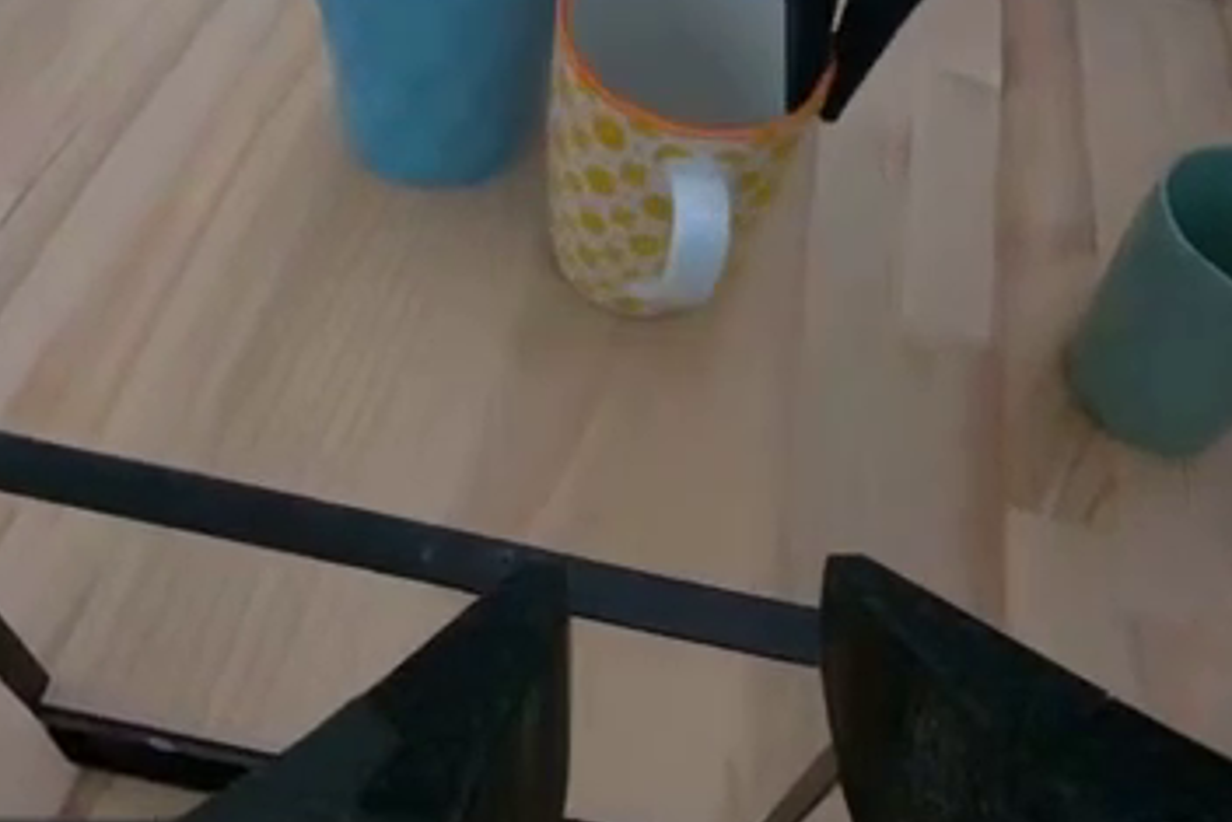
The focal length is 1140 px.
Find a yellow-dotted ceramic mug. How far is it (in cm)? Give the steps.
Pixel: (666, 131)
Edges: (550, 68), (782, 184)
Size in the image = sqrt((782 - 550)^2 + (184 - 68)^2) = 259 px
Actual size: about 7.7 cm
Distance from the camera = focal length * actual size / size in the image = 1140 * 7.7 / 259 = 33.9 cm
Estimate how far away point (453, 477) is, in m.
0.363
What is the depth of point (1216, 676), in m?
0.408
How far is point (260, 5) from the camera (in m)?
0.555
